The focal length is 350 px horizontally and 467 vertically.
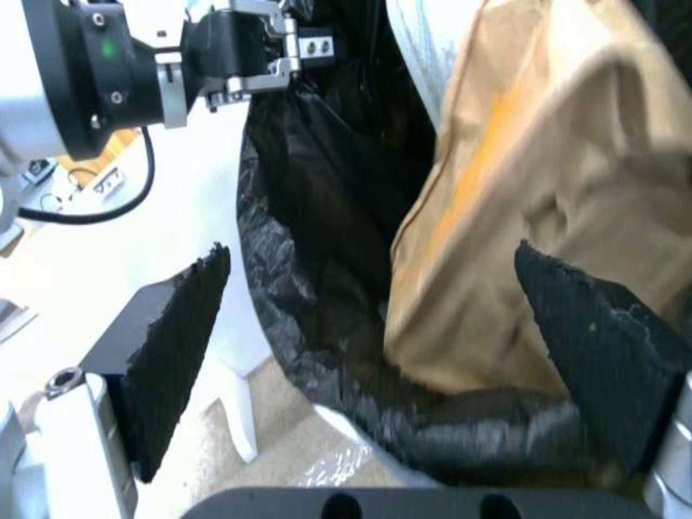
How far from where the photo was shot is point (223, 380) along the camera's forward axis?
75.9 cm

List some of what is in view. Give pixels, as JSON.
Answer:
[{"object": "brown paper bag", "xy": [548, 180]}]
